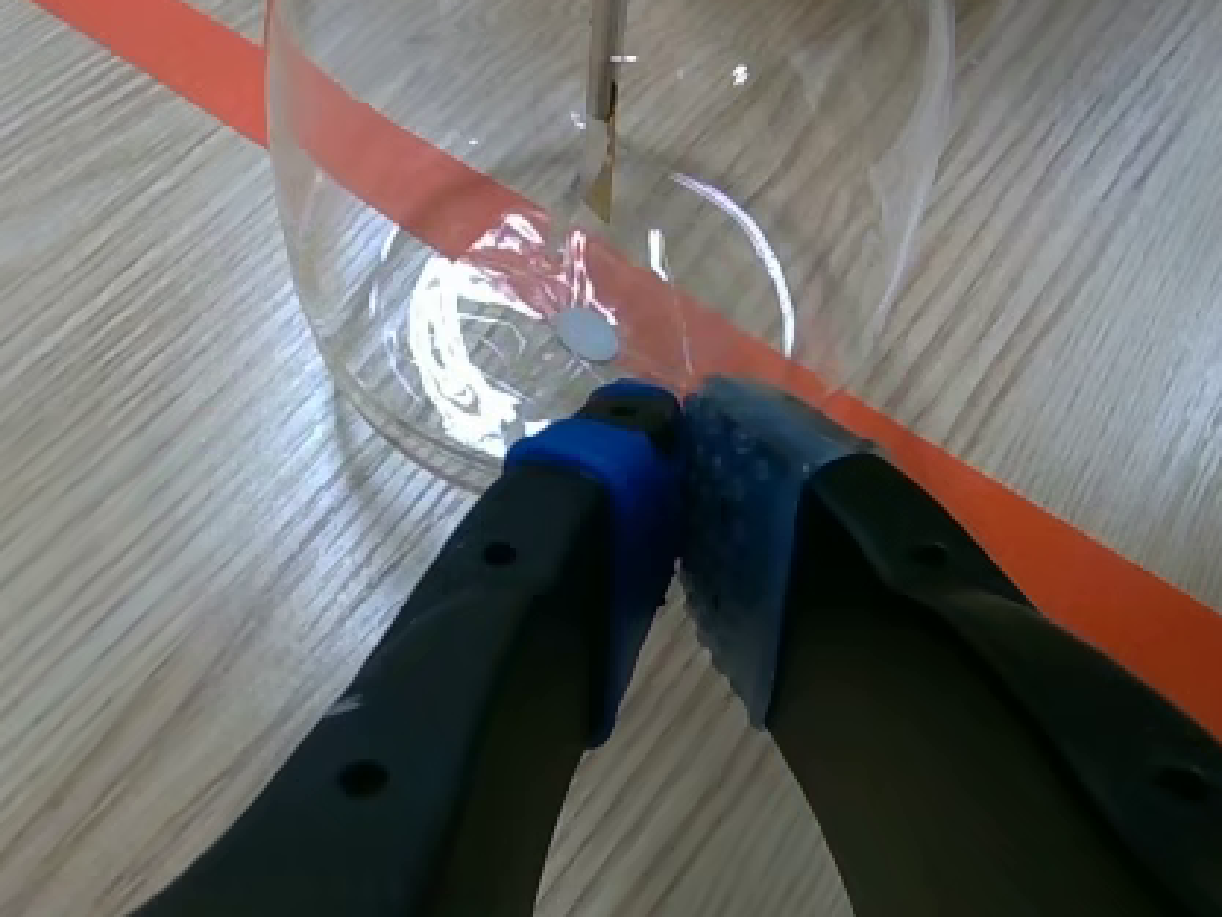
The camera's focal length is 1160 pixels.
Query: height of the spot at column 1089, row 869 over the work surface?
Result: ~10 centimetres
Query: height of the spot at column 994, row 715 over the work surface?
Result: ~9 centimetres
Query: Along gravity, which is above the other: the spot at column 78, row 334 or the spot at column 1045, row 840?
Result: the spot at column 1045, row 840
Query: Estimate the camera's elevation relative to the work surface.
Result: ~17 centimetres
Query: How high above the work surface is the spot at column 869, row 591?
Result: ~8 centimetres
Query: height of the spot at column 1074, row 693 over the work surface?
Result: ~10 centimetres
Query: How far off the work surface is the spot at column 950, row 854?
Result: ~8 centimetres
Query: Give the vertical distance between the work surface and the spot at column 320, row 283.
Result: ~0 centimetres
